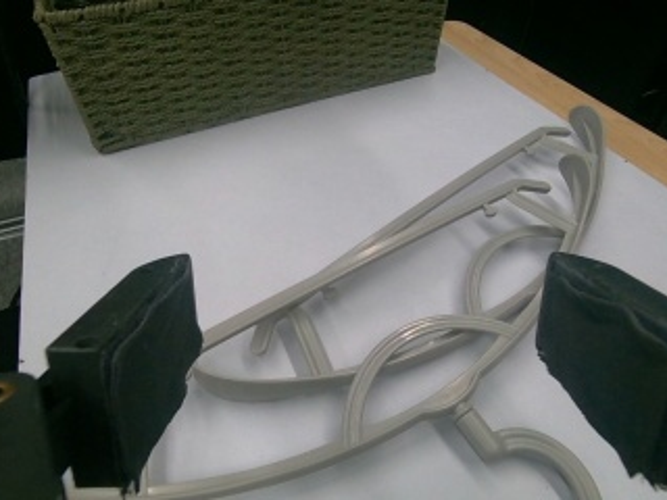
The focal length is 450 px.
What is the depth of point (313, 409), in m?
0.250
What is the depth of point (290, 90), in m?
0.461
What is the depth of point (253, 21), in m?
0.399
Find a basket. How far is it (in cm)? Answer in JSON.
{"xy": [178, 67], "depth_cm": 39.6}
